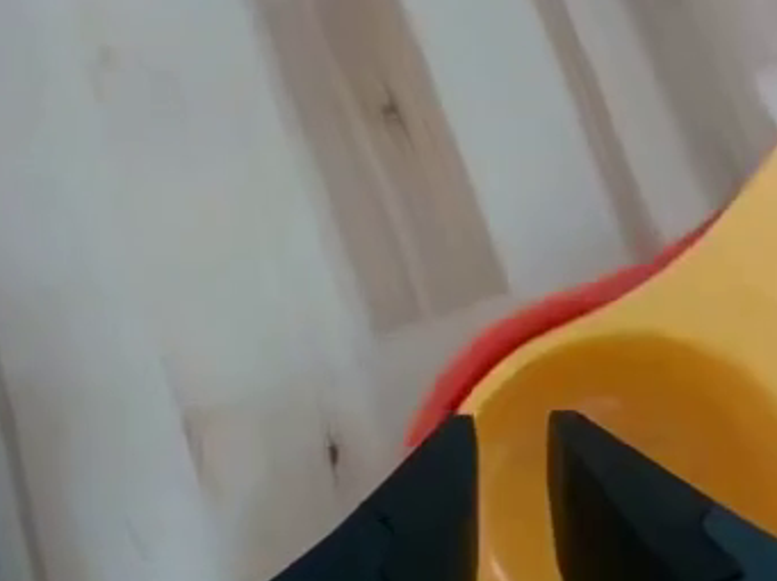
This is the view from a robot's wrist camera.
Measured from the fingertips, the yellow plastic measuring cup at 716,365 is 4.1 cm away.
